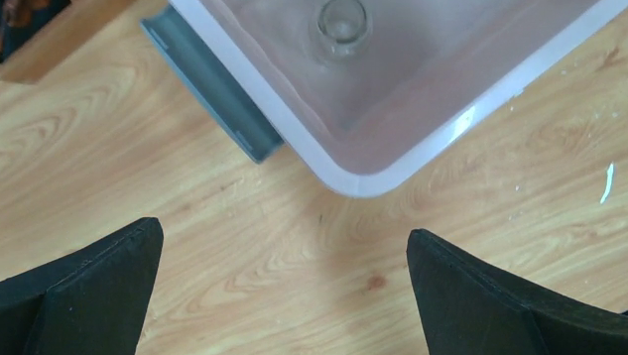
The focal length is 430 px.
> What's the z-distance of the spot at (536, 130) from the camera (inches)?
I'd say 14.4 in.
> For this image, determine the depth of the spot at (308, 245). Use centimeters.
Close to 37.8 cm.
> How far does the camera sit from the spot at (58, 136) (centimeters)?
36.6 cm.
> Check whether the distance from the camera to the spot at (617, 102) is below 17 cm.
No.
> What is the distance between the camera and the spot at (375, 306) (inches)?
About 15.2 in.
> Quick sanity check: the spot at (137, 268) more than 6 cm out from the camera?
Yes.
